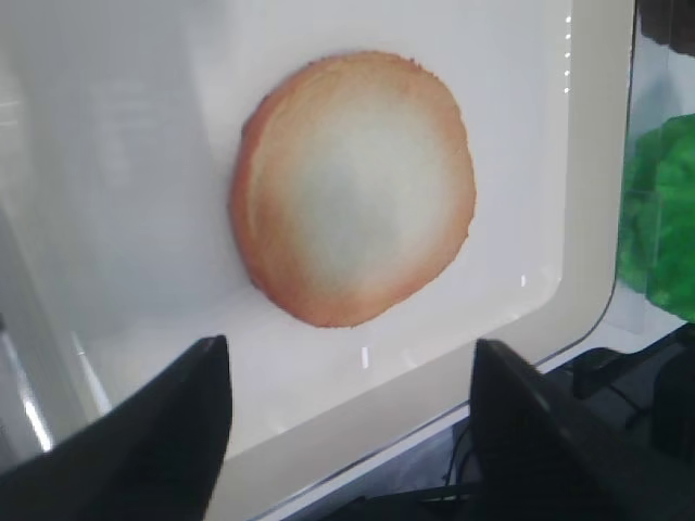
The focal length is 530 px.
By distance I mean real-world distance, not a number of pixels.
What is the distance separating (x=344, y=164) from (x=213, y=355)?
87mm

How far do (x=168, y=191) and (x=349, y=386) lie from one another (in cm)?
11.2

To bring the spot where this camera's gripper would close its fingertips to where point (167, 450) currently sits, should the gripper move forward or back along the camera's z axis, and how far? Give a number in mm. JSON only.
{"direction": "back", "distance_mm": 37}

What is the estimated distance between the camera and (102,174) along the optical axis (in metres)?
0.152

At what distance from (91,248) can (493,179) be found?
0.533ft

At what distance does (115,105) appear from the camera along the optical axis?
149mm

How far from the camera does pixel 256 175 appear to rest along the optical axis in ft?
0.533

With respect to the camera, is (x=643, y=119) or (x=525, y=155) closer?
(x=525, y=155)

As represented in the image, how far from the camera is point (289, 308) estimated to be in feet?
0.589

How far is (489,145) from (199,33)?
0.421ft

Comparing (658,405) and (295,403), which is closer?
(295,403)

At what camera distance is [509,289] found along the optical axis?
10.30 inches

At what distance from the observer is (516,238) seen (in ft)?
0.837

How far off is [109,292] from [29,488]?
10.5 centimetres

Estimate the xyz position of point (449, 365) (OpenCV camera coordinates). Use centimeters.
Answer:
(4.6, 5.9, 24.3)

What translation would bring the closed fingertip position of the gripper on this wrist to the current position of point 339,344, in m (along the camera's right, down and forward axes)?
(-0.005, 0.016, 0.093)

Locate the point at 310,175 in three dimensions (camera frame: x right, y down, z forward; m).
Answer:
(-0.012, -0.020, 0.170)

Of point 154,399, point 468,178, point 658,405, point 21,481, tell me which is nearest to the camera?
point 21,481

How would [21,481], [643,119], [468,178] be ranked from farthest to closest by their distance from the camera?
1. [643,119]
2. [468,178]
3. [21,481]

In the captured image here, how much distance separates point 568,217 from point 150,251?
20.0 centimetres

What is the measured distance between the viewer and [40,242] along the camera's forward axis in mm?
145

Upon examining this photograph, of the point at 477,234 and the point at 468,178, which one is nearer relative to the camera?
the point at 468,178

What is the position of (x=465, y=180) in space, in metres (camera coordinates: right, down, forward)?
(0.044, -0.021, 0.203)

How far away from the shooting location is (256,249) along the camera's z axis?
16.8cm

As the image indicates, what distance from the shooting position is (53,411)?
165 mm

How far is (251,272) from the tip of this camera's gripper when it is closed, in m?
0.066

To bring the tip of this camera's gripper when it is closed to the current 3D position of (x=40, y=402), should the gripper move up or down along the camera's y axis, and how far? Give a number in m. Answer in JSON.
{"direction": "down", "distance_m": 0.022}
